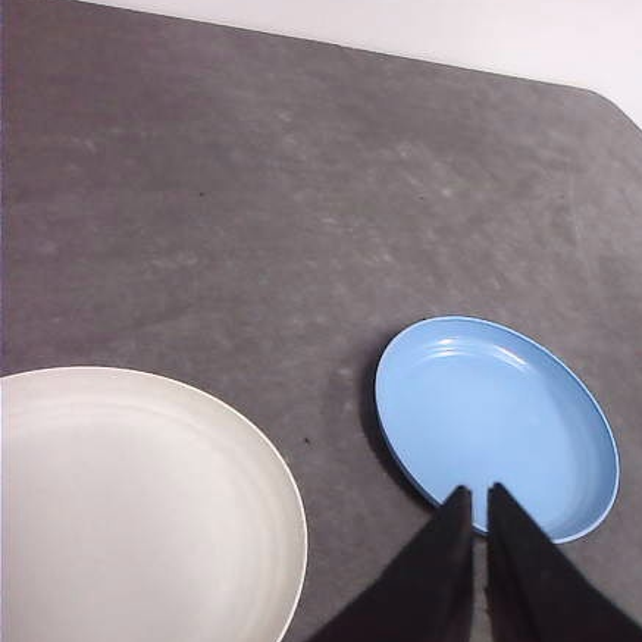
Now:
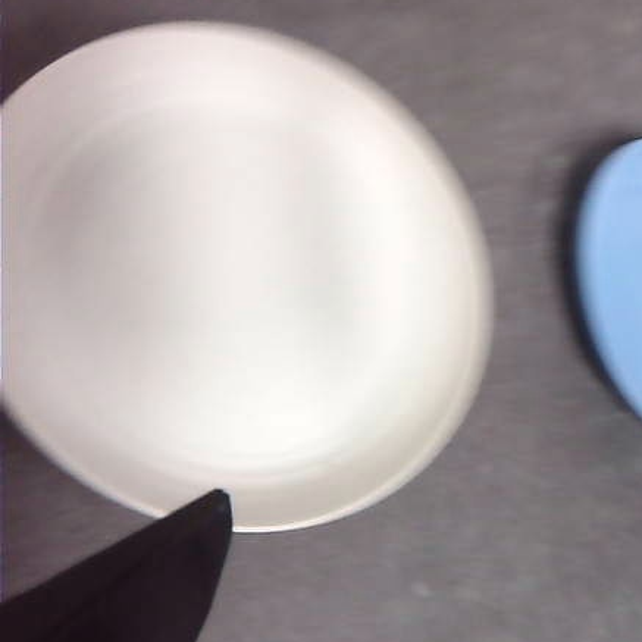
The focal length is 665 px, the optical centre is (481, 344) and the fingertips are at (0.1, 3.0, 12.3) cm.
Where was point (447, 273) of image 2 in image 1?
[266, 489]
